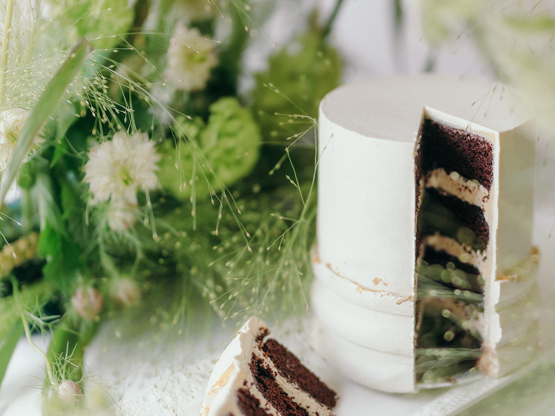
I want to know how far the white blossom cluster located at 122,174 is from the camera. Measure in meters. 0.529m
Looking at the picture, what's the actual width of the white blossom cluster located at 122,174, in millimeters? 45mm
